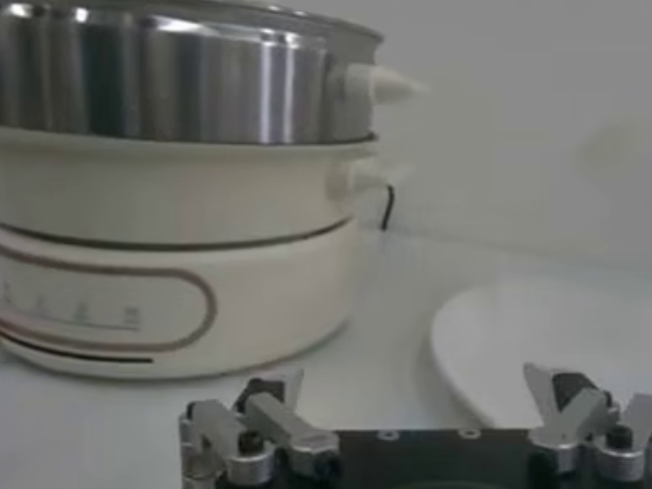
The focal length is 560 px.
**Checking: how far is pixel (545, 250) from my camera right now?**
672mm.

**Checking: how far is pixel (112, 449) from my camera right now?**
295mm.

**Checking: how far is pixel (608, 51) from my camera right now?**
603mm.

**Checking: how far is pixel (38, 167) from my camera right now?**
310mm.

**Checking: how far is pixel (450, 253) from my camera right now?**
651mm.

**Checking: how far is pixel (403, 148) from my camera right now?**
709mm.

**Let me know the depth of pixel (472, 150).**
679mm.

